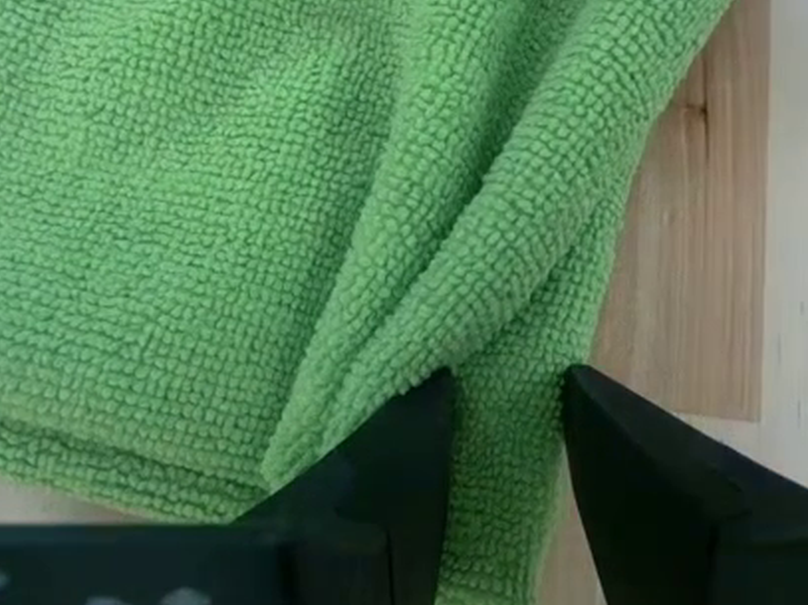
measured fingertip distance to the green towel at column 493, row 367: 0.6 cm
